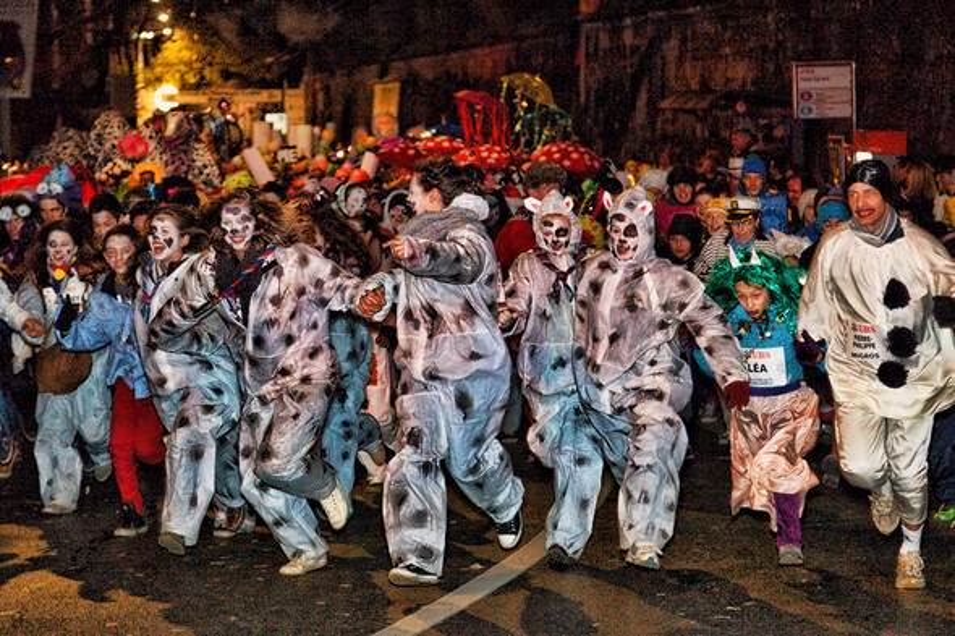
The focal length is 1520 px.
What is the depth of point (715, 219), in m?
11.73
